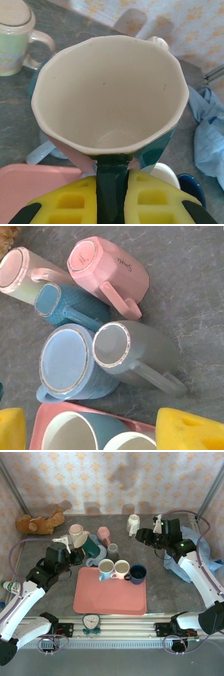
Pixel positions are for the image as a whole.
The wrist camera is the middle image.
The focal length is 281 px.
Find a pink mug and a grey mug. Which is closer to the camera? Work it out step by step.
Pink mug: at (105, 270), depth ≈ 36.4 cm
Grey mug: at (134, 355), depth ≈ 30.2 cm
Depths: 30.2 < 36.4
Answer: grey mug
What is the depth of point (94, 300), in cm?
43.2
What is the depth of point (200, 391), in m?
0.339
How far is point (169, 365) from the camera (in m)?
0.342
